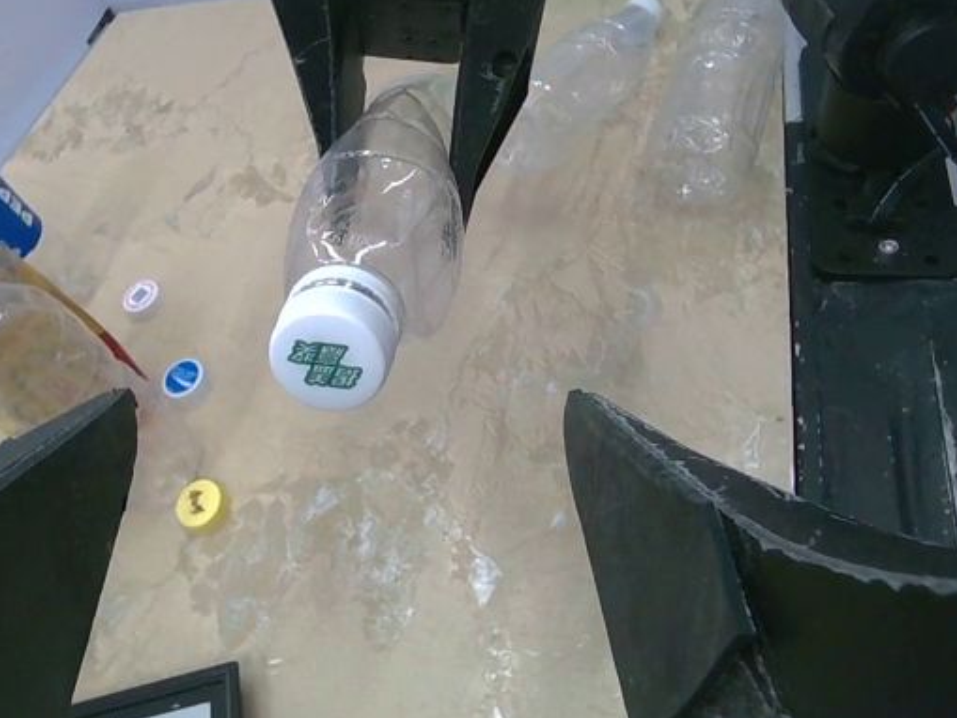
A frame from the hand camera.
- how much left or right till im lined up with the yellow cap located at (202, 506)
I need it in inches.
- Estimate: 3.9 inches to the left.
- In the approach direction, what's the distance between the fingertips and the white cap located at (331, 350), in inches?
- 1.0 inches forward.
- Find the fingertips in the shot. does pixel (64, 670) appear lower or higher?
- Pixel (64, 670) is lower in the shot.
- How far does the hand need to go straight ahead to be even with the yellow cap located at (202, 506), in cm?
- The yellow cap located at (202, 506): 11.0 centimeters.
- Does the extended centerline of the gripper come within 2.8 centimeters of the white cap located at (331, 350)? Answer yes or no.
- Yes.
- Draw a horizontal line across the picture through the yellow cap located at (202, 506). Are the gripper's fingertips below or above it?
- In the picture, the gripper's fingertips are above the yellow cap located at (202, 506).
